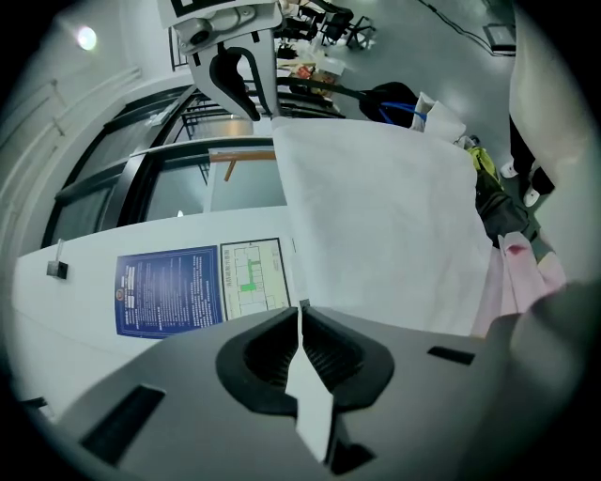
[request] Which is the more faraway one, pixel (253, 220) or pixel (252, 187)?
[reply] pixel (252, 187)
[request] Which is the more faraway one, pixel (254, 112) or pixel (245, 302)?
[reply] pixel (245, 302)
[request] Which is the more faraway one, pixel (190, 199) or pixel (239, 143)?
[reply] pixel (239, 143)
